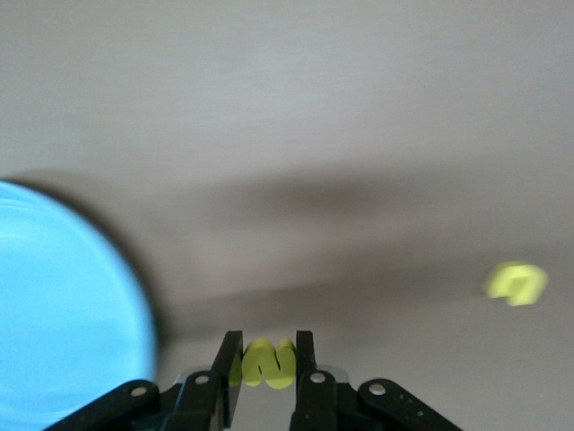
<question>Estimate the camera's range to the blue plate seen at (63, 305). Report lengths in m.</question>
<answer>The depth is 0.227 meters.</answer>
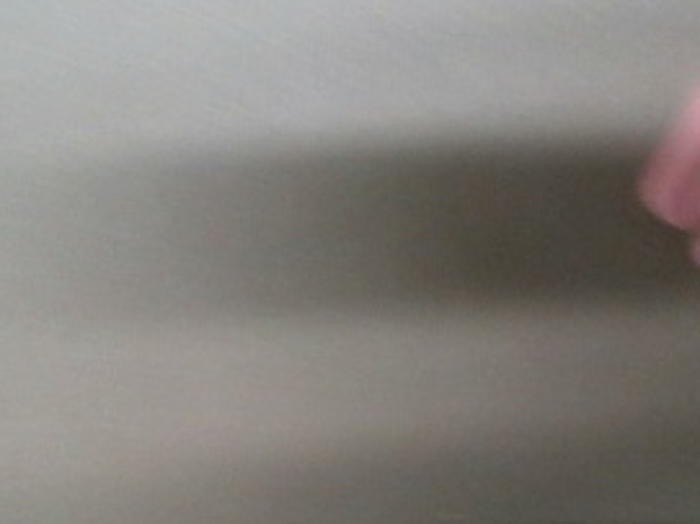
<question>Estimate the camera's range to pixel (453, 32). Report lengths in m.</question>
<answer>The depth is 0.167 meters.</answer>
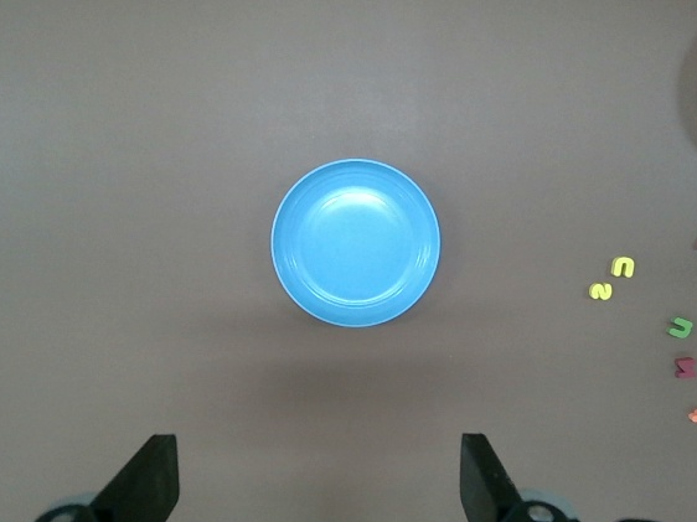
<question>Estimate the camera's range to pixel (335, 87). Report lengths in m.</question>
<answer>The depth is 0.565 meters.</answer>
